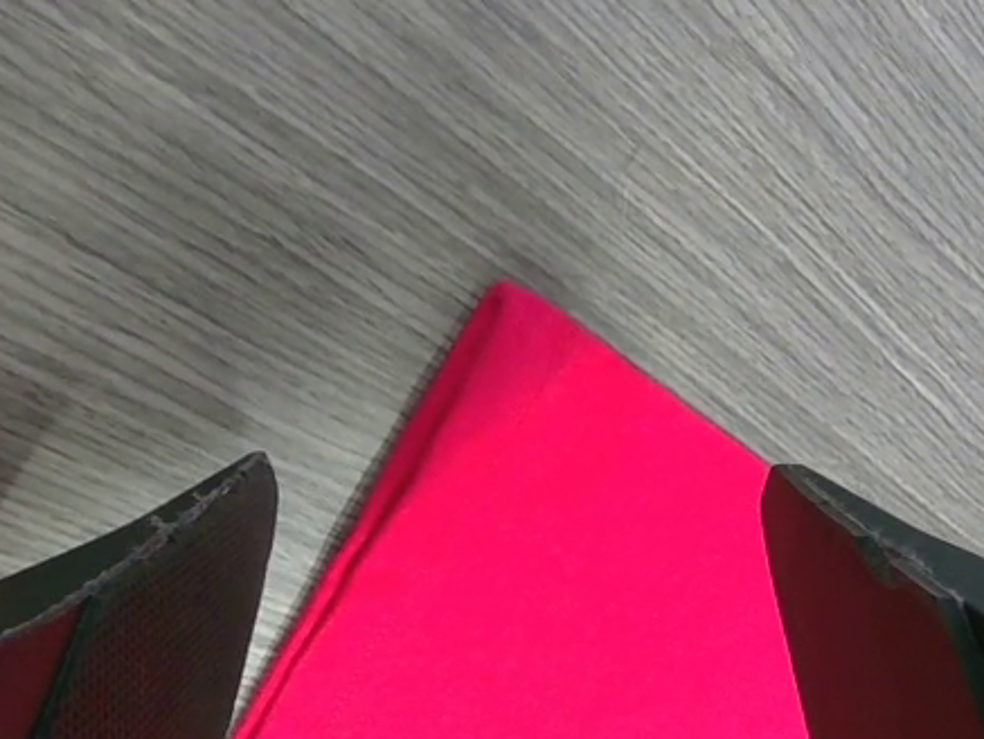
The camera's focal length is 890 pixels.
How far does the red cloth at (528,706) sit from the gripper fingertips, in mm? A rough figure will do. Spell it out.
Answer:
Eighty-four millimetres
